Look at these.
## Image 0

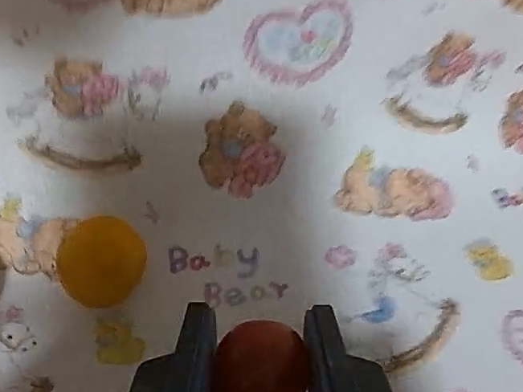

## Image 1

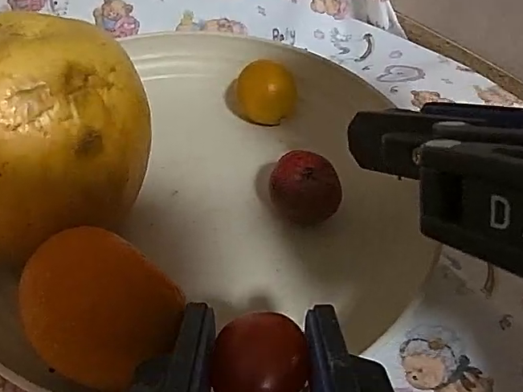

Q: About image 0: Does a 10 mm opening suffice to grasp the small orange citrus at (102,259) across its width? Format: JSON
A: {"estimate": false}
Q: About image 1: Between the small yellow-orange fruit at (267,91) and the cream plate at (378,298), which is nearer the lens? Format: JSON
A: {"estimate": "cream plate"}
